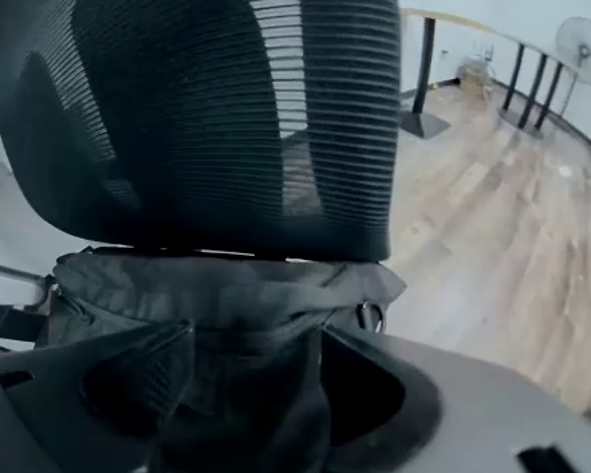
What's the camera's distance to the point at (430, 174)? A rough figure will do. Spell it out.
forty inches
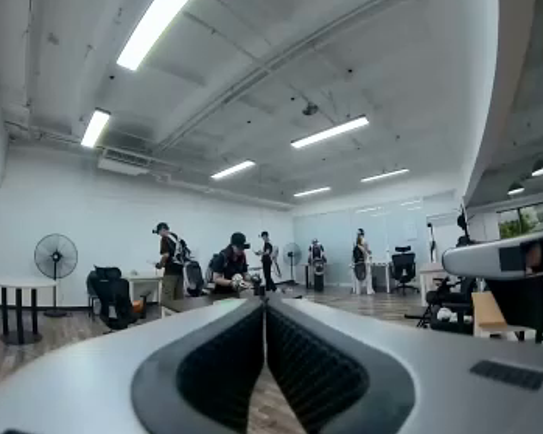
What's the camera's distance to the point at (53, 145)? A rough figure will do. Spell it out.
one hundred twenty-three inches
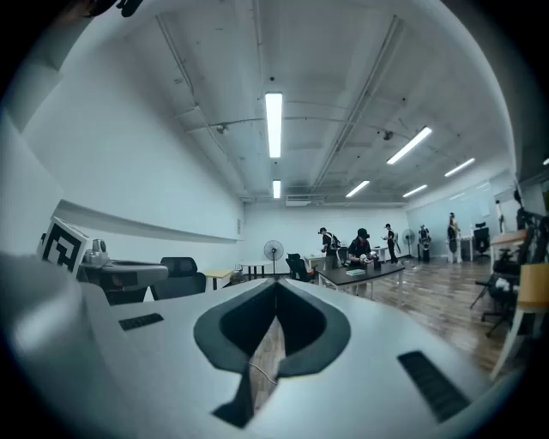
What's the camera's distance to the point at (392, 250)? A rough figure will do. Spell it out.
one hundred sixty inches
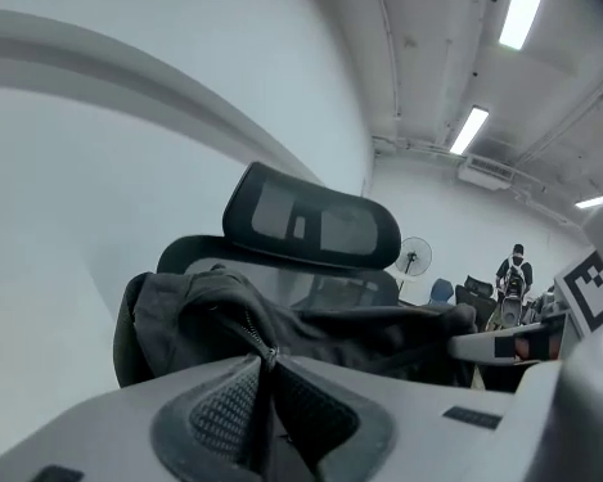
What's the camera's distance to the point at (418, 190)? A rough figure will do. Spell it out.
one hundred forty-seven inches
